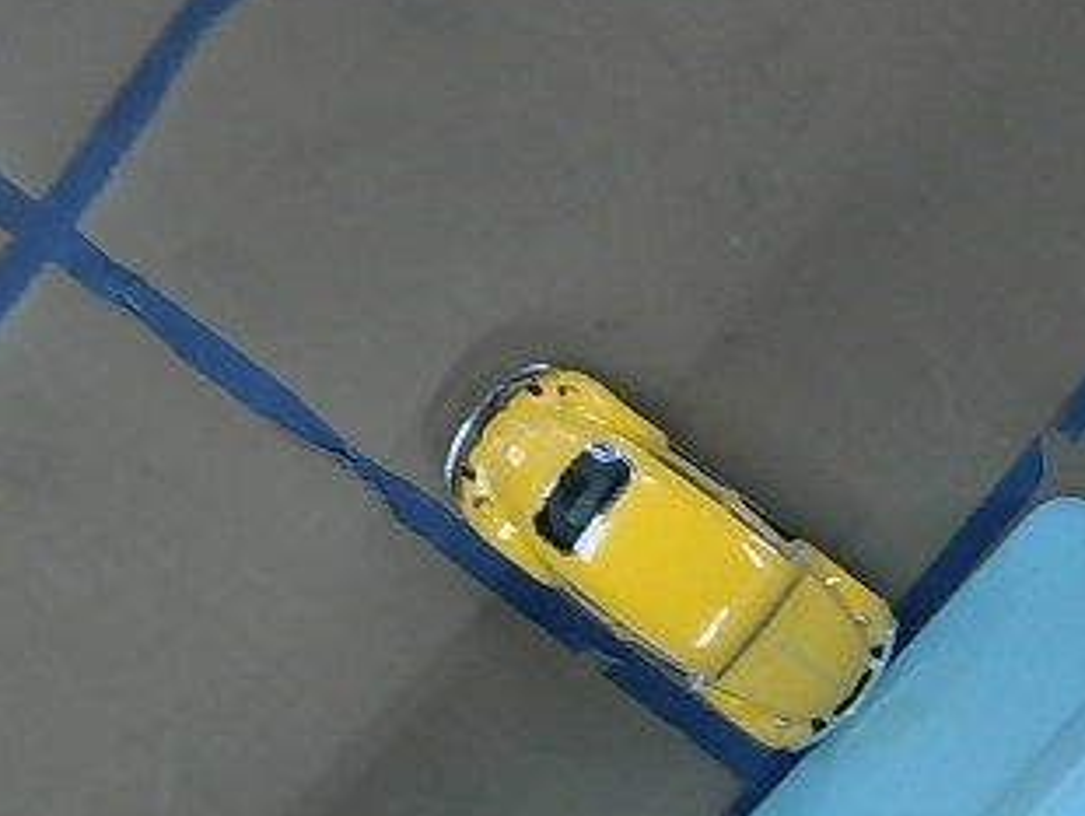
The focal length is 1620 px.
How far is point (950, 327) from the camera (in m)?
0.416
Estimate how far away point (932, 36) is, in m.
0.399
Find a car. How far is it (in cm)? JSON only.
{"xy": [565, 474], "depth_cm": 38.5}
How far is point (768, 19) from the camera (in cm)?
39.5
